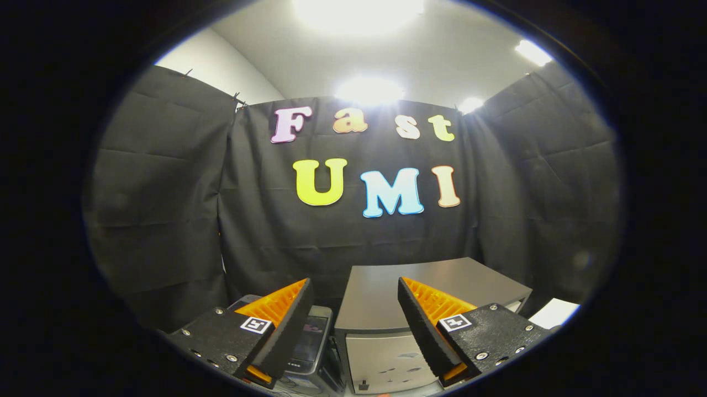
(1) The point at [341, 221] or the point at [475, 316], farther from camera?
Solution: Between the point at [341, 221] and the point at [475, 316], the greater distance from the camera belongs to the point at [341, 221].
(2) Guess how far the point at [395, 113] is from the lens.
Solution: Judging by eye, the point at [395, 113] is 1.130 m from the camera.
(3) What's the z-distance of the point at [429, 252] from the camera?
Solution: The point at [429, 252] sits 0.998 m from the camera.
